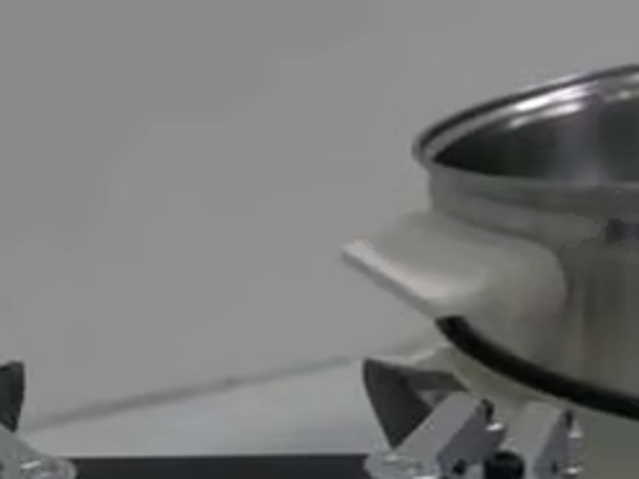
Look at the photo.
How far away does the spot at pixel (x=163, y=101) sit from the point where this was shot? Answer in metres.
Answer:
Around 0.640 m.
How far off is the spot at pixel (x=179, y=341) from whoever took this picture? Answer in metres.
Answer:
Around 0.690 m.
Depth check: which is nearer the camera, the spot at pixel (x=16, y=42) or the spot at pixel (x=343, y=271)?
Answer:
The spot at pixel (x=16, y=42).
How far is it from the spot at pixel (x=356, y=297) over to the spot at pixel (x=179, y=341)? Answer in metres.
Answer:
Around 0.149 m.
